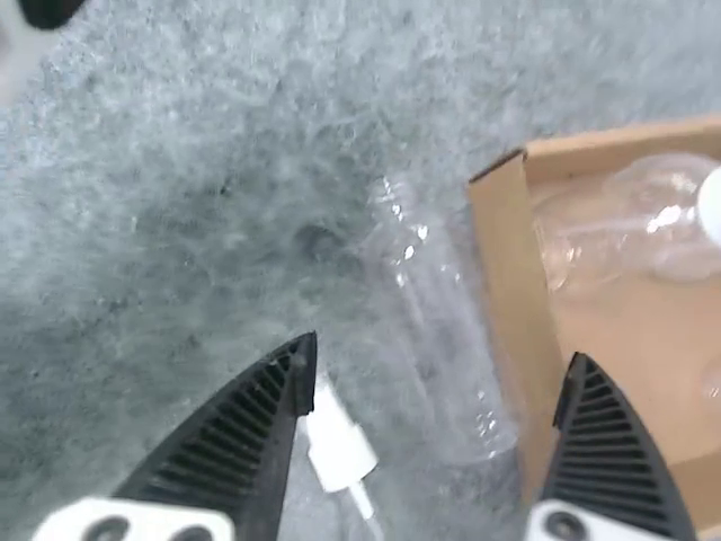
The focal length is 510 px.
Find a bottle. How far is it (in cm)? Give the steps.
Pixel: (649, 219)
Endpoints: (625, 169), (635, 271)
Size in pixels = √((635 - 625)² + (271 - 169)²) = 102 px
Real size ≈ 4.9 cm
Depth = focal length · real size / size in pixels = 510 · 4.9 / 102 = 24.5 cm
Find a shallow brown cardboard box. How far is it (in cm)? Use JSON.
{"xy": [651, 331], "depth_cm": 24.4}
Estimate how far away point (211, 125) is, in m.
0.210
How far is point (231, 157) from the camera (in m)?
0.211
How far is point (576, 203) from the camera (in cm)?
24.0
